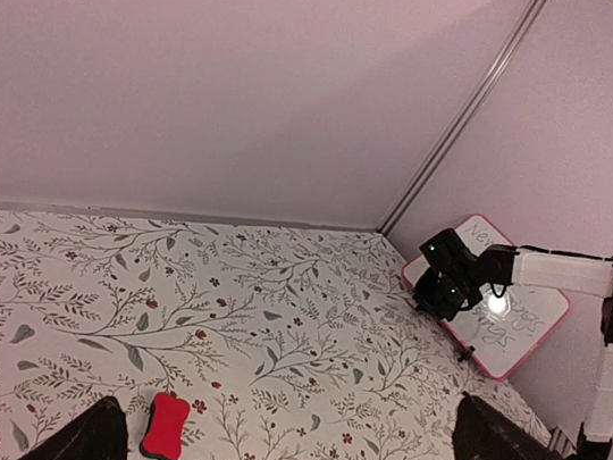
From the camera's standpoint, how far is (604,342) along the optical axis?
468mm

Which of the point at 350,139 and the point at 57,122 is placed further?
the point at 350,139

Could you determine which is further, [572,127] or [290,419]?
[572,127]

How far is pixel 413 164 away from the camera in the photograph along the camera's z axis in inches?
38.69

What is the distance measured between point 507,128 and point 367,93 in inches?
16.82

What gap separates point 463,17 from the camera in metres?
0.71

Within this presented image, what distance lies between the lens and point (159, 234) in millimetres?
576

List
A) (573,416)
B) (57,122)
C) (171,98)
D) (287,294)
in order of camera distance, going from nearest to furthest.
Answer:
(57,122)
(171,98)
(287,294)
(573,416)

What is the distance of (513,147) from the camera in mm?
867

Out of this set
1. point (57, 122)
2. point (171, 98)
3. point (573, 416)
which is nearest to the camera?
point (57, 122)

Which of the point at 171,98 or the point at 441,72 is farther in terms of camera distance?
the point at 441,72

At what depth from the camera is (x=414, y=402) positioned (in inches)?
22.53

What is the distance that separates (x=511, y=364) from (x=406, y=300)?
276 mm

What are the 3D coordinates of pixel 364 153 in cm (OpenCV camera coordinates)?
(13.0, -16.8, 84.2)

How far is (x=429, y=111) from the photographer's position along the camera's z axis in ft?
2.85

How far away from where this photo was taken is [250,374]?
461 mm

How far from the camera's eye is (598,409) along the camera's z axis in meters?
0.48

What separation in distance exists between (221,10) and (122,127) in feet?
0.71

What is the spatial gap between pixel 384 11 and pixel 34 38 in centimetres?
55.0

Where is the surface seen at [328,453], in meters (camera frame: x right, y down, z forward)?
(0.029, 0.272, 0.418)

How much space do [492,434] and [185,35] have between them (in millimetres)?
531

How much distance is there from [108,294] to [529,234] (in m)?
0.89

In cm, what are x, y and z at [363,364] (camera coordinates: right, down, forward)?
(9.2, 21.3, 58.7)
